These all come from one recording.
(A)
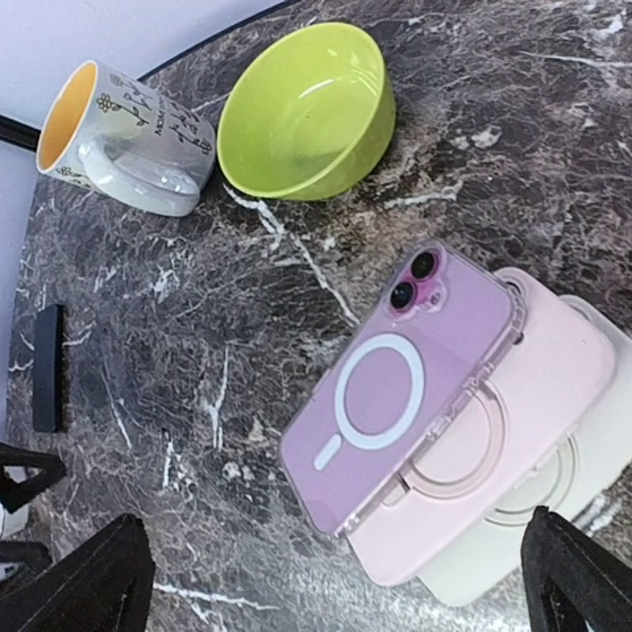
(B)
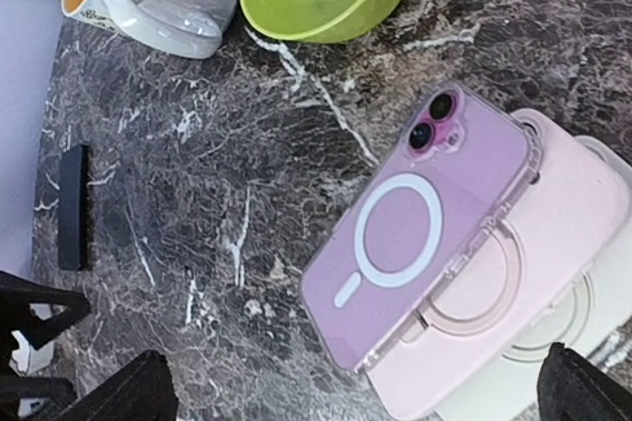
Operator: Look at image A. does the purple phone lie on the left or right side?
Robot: right
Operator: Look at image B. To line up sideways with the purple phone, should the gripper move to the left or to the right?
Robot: right
